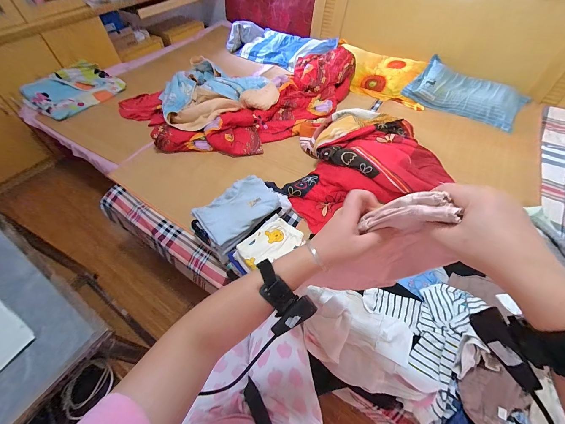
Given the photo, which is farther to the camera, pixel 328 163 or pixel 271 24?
pixel 271 24

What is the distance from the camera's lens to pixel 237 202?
3.205 ft

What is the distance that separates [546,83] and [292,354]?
86.30 inches

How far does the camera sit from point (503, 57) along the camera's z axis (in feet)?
5.53

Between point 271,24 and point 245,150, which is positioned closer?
point 245,150

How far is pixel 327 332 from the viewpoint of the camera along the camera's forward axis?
27.90 inches

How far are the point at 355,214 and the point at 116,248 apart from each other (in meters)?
1.50

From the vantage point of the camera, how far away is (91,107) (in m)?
1.58

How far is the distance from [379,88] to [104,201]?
5.696 ft

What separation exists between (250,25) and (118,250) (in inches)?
77.02

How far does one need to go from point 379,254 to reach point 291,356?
40.5cm

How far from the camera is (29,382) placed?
1.533 feet

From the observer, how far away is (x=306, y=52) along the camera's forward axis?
183.2cm

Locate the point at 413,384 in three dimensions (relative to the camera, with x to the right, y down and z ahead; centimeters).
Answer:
(33.1, 43.4, 62.7)

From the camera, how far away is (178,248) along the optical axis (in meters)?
1.03

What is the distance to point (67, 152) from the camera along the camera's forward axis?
4.752 feet

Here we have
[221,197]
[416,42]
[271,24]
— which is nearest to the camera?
[221,197]

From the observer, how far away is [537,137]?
1360mm

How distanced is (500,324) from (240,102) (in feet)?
4.67

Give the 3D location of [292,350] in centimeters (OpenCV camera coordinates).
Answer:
(2.5, 35.4, 63.8)

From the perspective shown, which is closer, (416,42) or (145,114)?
(145,114)

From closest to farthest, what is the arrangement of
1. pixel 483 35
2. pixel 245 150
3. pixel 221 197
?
pixel 221 197 < pixel 245 150 < pixel 483 35

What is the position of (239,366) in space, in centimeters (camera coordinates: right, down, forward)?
(-10.7, 38.3, 61.9)
